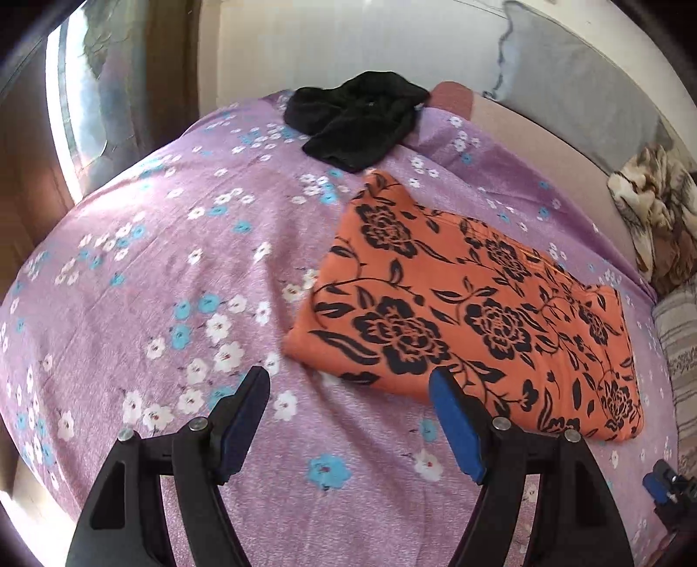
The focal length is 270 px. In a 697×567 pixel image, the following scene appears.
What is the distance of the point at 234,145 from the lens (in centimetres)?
41.5

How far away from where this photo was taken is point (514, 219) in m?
0.403

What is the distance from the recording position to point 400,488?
0.468 ft

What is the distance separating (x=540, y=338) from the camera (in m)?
0.216

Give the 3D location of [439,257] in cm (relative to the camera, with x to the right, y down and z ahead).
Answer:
(9.9, -4.6, 27.2)

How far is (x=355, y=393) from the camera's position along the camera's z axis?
184 mm

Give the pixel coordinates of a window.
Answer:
(78, 96)

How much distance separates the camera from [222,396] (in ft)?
0.542

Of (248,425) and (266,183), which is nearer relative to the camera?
(248,425)

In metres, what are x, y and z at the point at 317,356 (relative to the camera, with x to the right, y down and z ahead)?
(-0.020, 0.038, 0.179)

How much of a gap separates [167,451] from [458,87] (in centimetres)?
79.1

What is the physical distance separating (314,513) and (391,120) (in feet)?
1.985

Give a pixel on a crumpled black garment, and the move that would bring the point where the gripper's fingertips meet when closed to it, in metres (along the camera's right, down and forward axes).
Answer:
(361,117), offset (0.026, -0.365, 0.272)

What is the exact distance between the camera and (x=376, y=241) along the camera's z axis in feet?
0.838

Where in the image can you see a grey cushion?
(579, 83)

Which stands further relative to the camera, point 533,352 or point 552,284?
point 552,284

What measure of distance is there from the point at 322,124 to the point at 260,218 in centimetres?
25.1

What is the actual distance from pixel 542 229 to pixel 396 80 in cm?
45.8

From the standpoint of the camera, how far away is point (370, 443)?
0.529 feet

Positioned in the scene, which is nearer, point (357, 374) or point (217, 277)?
point (357, 374)

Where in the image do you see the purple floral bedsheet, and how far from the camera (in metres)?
[174,261], 0.232 metres
